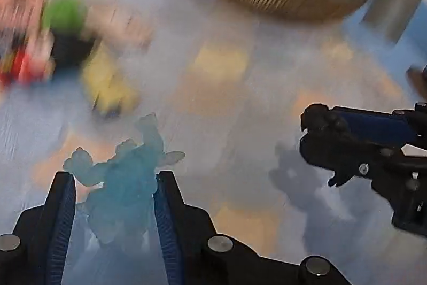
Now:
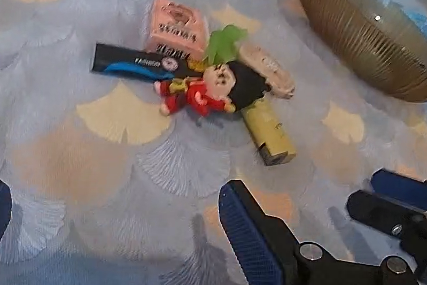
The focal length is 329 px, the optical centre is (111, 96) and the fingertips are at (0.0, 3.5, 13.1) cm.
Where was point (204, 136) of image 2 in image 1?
[37, 100]
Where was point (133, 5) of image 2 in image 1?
out of view
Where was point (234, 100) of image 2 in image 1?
[58, 59]
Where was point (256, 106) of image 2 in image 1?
[94, 62]
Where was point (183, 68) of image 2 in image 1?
[17, 41]
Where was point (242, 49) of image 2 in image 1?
[92, 10]
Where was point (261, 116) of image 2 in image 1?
[97, 71]
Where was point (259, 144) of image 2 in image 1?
[94, 99]
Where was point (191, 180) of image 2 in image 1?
[19, 144]
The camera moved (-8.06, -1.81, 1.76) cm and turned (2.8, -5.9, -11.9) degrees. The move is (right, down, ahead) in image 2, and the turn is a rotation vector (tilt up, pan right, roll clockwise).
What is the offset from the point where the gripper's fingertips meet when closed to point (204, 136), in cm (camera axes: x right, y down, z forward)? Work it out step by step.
In image 1: (37, 100)
Lens distortion: small
Corrected for the turn = (37, 100) rotated by (-2.8, 5.9, 11.9) degrees = (71, 104)
Disparity in x = 71 - 204 = -133 px
Pixels from centre = 71 - 111 = -40 px
Depth = (focal length * move right - pixels from centre * move ahead) / disparity = (329 * (-8.06) - (-40) * 1.76) / (-133) = (-2651.74 - (-70.4)) / (-133) = -2581.34 / (-133) = 19.4 cm
Right of the camera ≈ 5.7 cm
Down from the camera ≈ 2.4 cm
Offset = (right, down, depth) - fingertips = (5.7, 2.4, 19.4) - (0.0, 3.5, 13.1) = (5.7, -1.1, 6.3) cm
Would the fingertips close on that exact spot? no
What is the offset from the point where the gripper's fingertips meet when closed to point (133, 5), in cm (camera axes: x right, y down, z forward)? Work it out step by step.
In image 1: out of view, so can't triangulate
Depth ≈ 25.5 cm
Right of the camera ≈ 1.8 cm
Down from the camera ≈ -7.3 cm
Offset = (right, down, depth) - fingertips = (1.8, -7.3, 25.5) - (0.0, 3.5, 13.1) = (1.8, -10.8, 12.4) cm
Would the fingertips close on that exact spot? no
